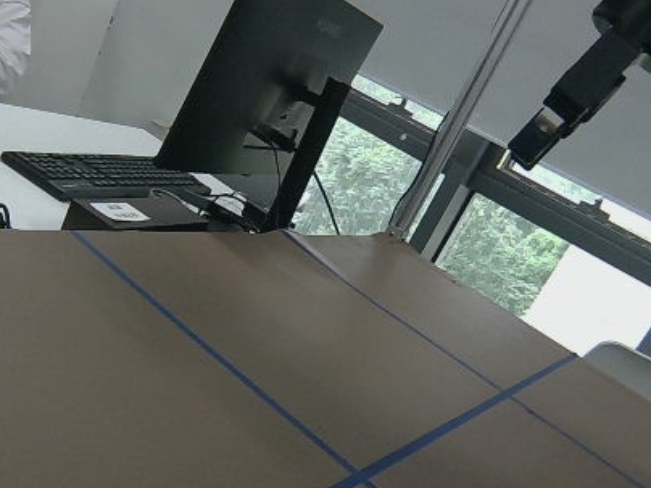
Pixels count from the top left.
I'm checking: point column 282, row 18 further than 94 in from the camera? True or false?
false
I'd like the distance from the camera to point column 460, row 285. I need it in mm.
roughly 1342 mm
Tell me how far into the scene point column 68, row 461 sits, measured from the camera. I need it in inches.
roughly 17.8 in
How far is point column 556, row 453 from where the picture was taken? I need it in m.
roughly 0.850 m
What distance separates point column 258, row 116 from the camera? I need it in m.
roughly 1.148 m
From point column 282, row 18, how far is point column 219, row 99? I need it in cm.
roughly 14.8 cm
